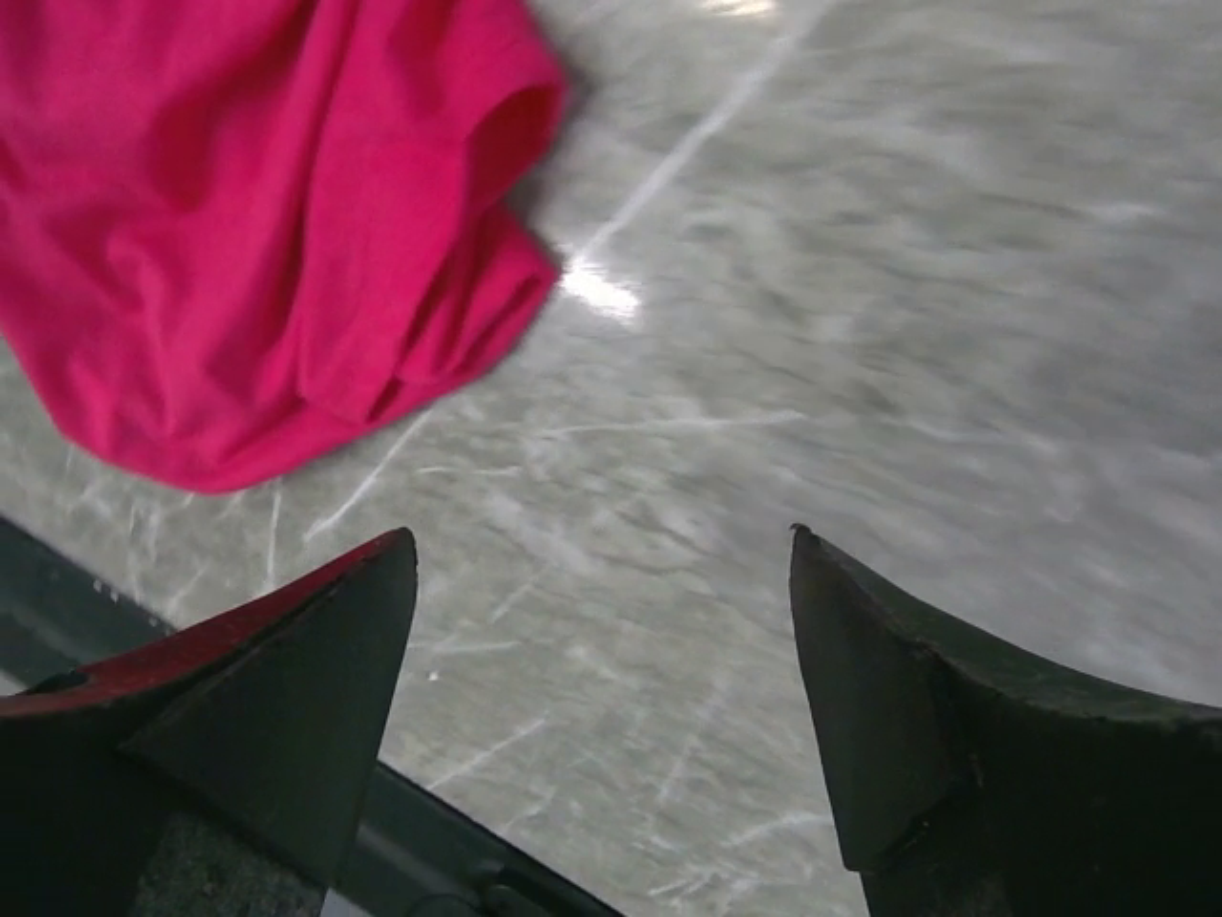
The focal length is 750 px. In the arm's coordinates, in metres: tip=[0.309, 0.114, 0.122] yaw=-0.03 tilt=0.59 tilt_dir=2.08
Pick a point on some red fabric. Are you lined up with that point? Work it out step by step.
Red fabric: pixel (264, 253)
Spot straight below the gripper: (722, 393)
Error right in the image ≈ -0.150 m
Error up in the image ≈ 0.044 m
Image right, in the arm's axes = (cos(yaw), sin(yaw)) = (cos(-0.03), sin(-0.03)) = (1.000, -0.030)
Image up, in the arm's axes = (-sin(yaw), cos(yaw)) = (0.030, 1.000)
Move = error right × image right + error up × image up = -0.150 × (1.000, -0.030) + 0.044 × (0.030, 1.000) = (-0.149, 0.048) m
Target = tip + move = (0.309, 0.114) + (-0.149, 0.048) = (0.160, 0.162) m
Length of the move = √((-0.149)² + 0.048²) = 0.157 m
Lined up (within 0.02 m)? 0.157 ≥ 0.02, so no
